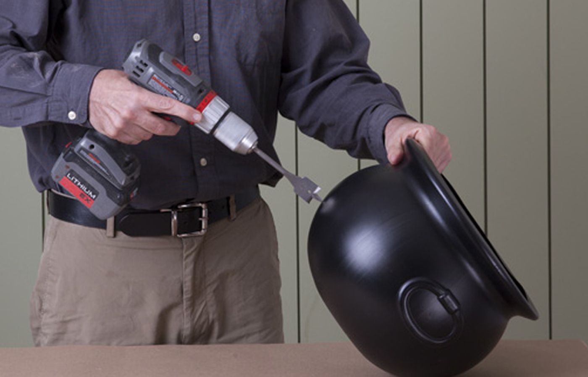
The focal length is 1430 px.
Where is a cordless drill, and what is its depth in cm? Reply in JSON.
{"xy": [119, 166], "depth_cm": 192.7}
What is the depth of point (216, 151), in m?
2.118
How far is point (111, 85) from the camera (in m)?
1.872
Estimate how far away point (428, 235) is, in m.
1.640
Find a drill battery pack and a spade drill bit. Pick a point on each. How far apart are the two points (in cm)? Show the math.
Drill battery pack: pixel (98, 173), depth ≈ 192.8 cm
Spade drill bit: pixel (295, 180), depth ≈ 188.9 cm
Offset in the image plane ≈ 26.7 cm
Depth offset = 192.8 - 188.9 = 3.9 cm
Total distance = sqrt(offset in the image plane^2 + depth offset^2) = sqrt(26.7^2 + 3.9^2) = 27.0 cm
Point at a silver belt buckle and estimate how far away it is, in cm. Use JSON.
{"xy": [186, 207], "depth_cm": 210.9}
